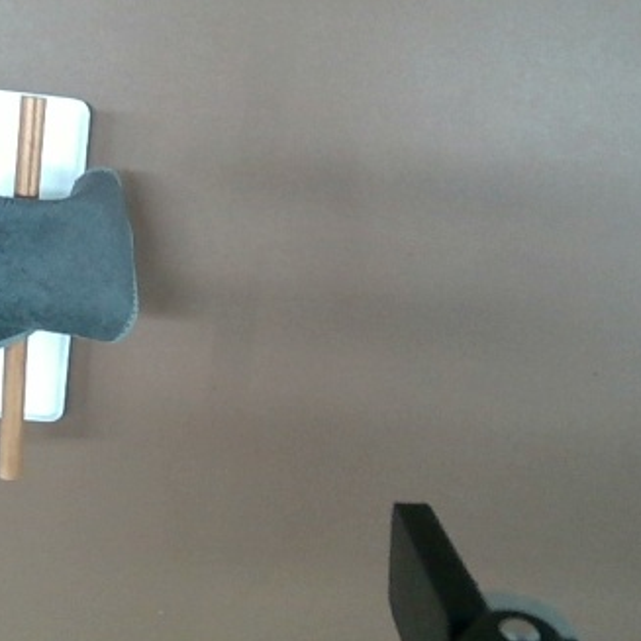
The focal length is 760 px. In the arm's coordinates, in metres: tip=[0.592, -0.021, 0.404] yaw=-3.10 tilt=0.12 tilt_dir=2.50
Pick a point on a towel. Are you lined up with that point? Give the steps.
Towel: pixel (0, 271)
Where the gripper would land: (151, 253)
Gap right in the picture ≈ -0.082 m
Gap up in the picture ≈ 0.014 m, ignoring height (the point only appears below the landing spot because of the viewpoint)
Picture right, in the arm's axes = (cos(yaw), sin(yaw)) = (cos(-3.10), sin(-3.10)) = (-0.999, -0.042)
Picture up, in the arm's axes = (-sin(yaw), cos(yaw)) = (0.042, -0.999)
Move = gap right × picture right + gap up × picture up = -0.082 × (-0.999, -0.042) + 0.014 × (0.042, -0.999) = (0.083, -0.011) m
New position = tip + move = (0.592, -0.021) + (0.083, -0.011) = (0.675, -0.032) m
Distance to move = √(0.083² + (-0.011)²) = 0.084 m
Lined up (within 0.02 m)? 0.084 ≥ 0.02, so no
